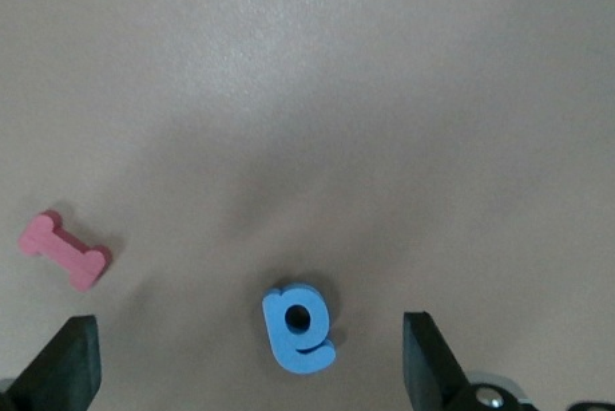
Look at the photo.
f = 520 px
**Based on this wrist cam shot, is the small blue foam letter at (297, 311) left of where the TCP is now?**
No.

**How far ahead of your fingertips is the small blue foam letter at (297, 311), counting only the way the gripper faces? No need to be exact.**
Around 0.04 meters.

